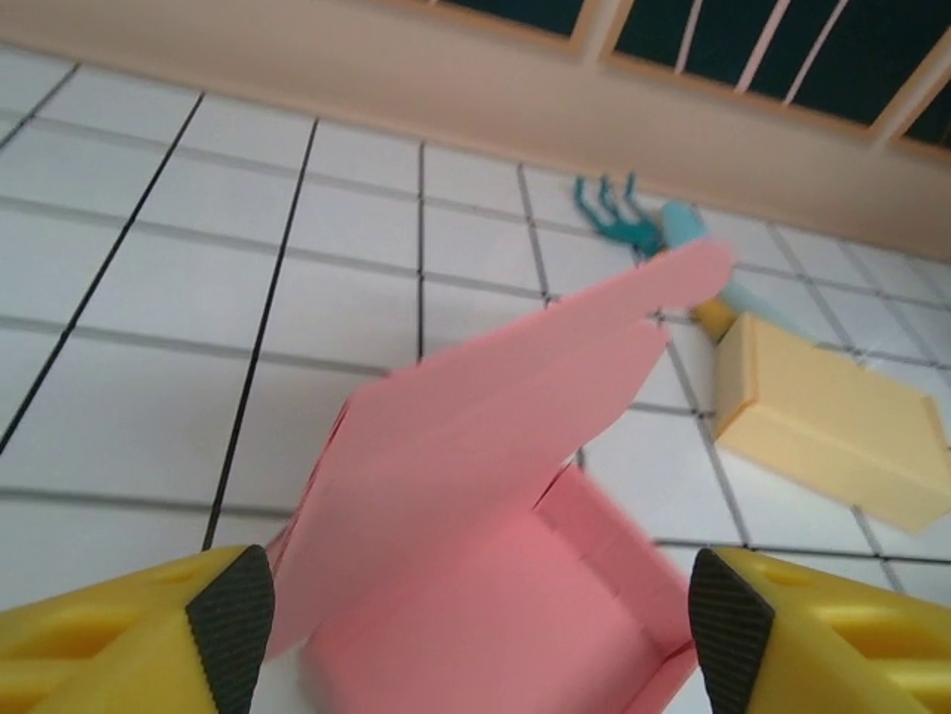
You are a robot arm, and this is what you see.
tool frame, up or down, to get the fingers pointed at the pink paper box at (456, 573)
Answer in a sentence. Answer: Go down.
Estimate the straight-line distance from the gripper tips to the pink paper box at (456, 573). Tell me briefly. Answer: Around 20.9 cm to the pink paper box.
